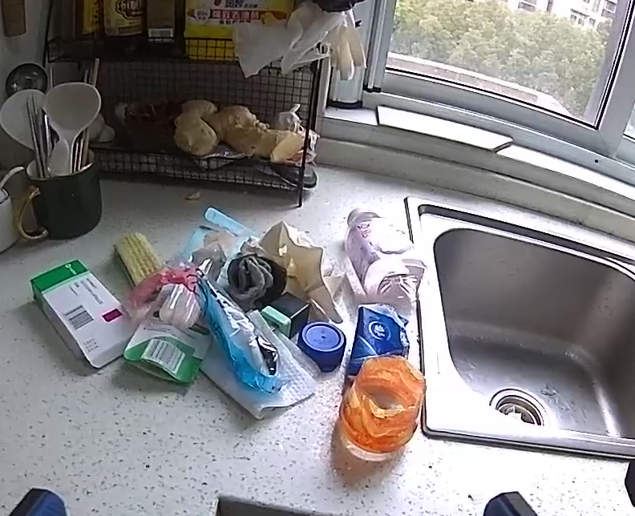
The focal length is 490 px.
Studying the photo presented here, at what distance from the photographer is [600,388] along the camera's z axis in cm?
70.6

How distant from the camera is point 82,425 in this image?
13.37 inches

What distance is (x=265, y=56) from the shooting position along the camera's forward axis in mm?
545

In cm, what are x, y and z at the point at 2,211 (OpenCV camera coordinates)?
(-35.4, -6.9, 47.7)

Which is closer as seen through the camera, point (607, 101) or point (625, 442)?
point (625, 442)

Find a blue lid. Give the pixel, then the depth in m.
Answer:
(321, 344), 0.417 m

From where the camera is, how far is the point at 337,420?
37.7 cm

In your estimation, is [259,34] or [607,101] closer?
[259,34]

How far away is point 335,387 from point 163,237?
0.931 feet

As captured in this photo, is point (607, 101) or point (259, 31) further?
point (607, 101)

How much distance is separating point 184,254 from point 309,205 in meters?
0.212

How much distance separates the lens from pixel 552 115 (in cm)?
77.8

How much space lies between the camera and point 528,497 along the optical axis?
1.089ft

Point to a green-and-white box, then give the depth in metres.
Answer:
[83,312], 0.408 metres

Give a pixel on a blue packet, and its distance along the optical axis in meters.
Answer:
[376, 332], 0.420 meters

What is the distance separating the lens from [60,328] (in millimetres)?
402

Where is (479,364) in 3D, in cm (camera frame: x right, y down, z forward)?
(25.0, 15.5, 70.9)

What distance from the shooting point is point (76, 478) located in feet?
0.986

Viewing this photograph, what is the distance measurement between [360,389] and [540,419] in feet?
1.481

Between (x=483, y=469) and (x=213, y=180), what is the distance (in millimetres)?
479

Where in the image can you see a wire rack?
(200, 116)

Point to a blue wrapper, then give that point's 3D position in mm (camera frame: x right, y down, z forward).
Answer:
(240, 332), at (-62, 60, 388)
